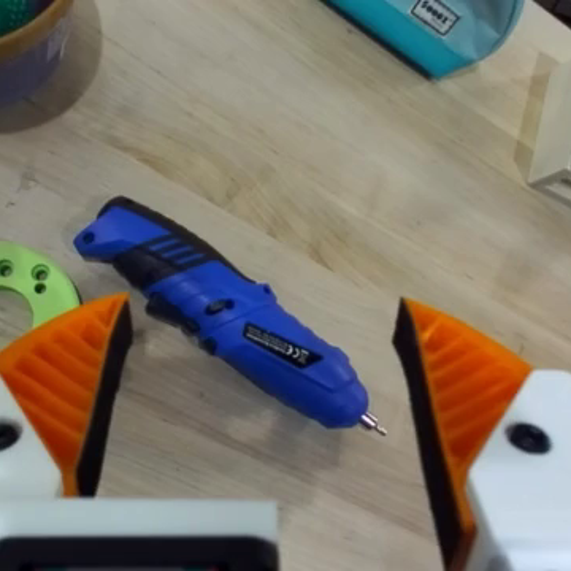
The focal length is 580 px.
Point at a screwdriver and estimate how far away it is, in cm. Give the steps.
Location: (227, 311)
Endpoints: (216, 354), (266, 284)
Span in the image = sqrt((266 - 216)^2 + (354 - 284)^2) = 86 px
True span: about 5.1 cm
Depth = focal length * true span / span in the image = 580 * 5.1 / 86 = 34.4 cm
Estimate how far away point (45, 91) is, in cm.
37.2
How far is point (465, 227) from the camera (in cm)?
45.0
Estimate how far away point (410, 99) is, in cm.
45.6
